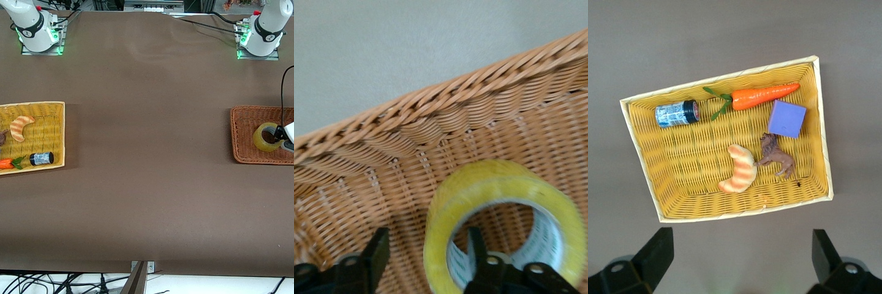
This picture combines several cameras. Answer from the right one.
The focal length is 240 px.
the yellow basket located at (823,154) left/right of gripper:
right
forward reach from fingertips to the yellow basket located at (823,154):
29 cm
